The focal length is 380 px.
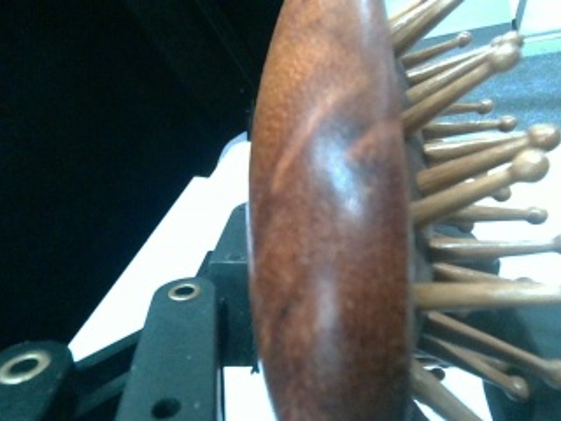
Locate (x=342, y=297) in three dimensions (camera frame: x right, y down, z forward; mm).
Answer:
(8, 11, 49)

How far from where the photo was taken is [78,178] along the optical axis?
115.8 centimetres

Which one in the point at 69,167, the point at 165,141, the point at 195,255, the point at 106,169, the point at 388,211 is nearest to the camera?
the point at 388,211

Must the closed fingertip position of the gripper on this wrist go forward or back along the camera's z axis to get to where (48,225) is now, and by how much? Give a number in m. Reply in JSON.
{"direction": "forward", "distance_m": 1.006}

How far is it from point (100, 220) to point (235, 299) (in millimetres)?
1272

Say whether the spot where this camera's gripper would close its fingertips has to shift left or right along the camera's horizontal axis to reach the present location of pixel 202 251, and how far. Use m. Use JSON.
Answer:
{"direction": "left", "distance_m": 0.111}

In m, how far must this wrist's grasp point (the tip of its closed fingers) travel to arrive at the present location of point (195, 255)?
0.40

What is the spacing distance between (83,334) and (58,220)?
76.0cm

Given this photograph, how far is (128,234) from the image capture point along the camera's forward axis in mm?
1304

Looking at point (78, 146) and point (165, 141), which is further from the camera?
point (165, 141)

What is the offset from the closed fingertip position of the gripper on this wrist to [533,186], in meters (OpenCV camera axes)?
(0.209, -0.027, 0.211)

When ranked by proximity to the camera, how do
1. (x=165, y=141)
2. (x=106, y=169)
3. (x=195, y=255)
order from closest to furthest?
1. (x=195, y=255)
2. (x=106, y=169)
3. (x=165, y=141)

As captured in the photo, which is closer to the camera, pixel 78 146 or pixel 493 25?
pixel 78 146

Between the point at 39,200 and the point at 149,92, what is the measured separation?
1.566 feet

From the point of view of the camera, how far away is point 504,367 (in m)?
0.06

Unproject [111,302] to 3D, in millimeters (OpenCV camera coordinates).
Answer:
(-220, 120, 509)

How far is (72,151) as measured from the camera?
1.14 metres

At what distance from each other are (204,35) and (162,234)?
3.499ft

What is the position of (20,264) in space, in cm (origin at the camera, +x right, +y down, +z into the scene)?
(-71.2, 14.7, 107.9)

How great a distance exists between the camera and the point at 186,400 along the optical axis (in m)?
0.06

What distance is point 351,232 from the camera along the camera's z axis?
50 millimetres

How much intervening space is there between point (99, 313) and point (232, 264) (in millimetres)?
498

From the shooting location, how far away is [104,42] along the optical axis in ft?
3.78

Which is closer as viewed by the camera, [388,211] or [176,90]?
[388,211]

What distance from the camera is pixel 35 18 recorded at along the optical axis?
1014mm

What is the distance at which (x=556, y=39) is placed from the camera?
1.30 metres

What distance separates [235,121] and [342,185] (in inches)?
61.96
